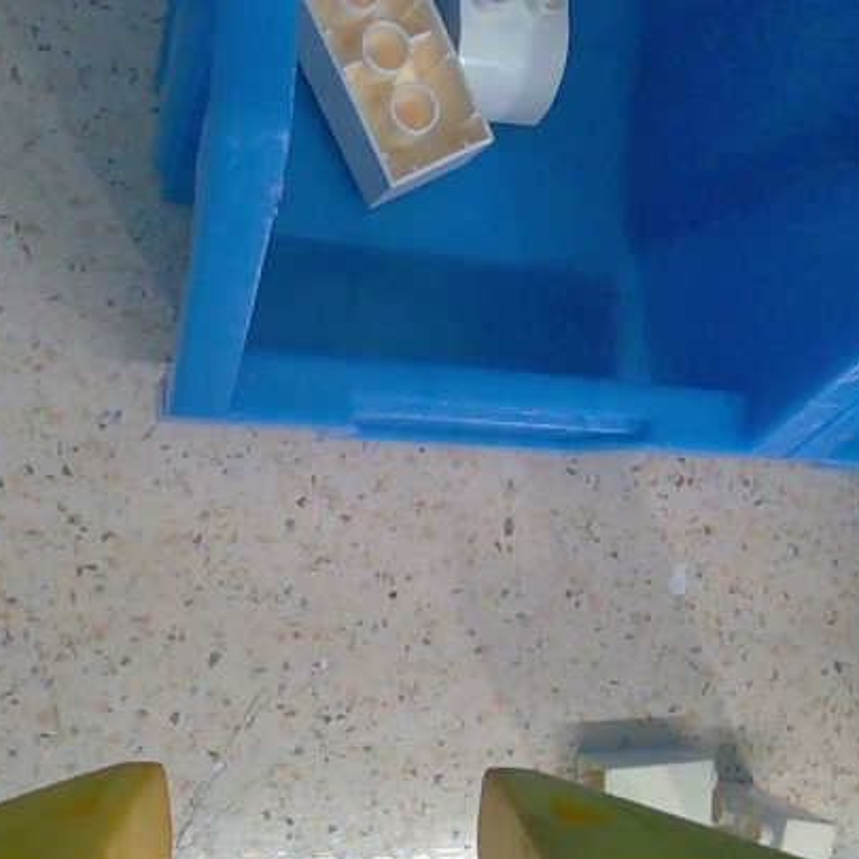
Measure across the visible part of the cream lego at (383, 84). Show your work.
True size ≈ 3.6 cm
Edge pixels: (322, 111), (454, 53)
Size in pixels = √((454 − 322)² + (111 − 53)²) = 144 px
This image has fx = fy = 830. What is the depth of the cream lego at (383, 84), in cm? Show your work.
Depth = focal length × true size / size in pixels = 830 × 3.6 / 144 = 20.8 cm
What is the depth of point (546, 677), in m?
0.252
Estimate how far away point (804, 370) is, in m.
0.187
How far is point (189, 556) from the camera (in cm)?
22.3
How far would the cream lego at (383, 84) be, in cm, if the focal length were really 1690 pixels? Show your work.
Depth = focal length × true size / size in pixels = 1690 × 3.6 / 144 = 42.2 cm
